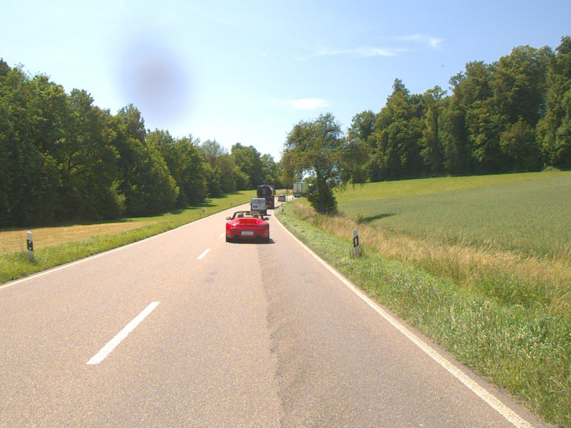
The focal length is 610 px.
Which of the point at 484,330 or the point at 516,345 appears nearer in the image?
the point at 516,345

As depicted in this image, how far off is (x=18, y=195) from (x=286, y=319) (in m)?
68.0

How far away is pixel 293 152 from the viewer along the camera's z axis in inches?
2623

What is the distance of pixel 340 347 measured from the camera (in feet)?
22.2

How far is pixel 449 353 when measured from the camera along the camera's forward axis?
667 cm

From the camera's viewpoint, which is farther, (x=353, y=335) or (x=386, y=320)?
(x=386, y=320)

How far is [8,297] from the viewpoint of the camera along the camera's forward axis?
34.8 feet

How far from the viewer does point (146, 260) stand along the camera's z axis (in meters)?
17.4

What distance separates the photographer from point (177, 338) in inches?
281

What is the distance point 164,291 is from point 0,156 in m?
63.2

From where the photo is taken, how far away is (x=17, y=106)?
7266 centimetres

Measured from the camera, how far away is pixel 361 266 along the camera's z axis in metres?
14.7

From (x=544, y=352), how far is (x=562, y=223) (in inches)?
1020

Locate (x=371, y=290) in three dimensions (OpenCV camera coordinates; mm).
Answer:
(1600, 1353, 11323)

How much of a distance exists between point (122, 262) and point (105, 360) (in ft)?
38.0

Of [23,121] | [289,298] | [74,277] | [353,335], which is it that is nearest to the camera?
[353,335]

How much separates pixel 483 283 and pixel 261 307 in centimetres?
627

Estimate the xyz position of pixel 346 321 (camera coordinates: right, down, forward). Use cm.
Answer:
(84, 141, 835)

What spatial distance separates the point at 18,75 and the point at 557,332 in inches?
3222

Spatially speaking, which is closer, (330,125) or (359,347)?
(359,347)

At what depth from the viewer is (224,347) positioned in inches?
261

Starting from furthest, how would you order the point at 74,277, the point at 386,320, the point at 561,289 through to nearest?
the point at 74,277 → the point at 561,289 → the point at 386,320

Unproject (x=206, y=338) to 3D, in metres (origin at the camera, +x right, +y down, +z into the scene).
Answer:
(-0.93, 1.41, 7.16)
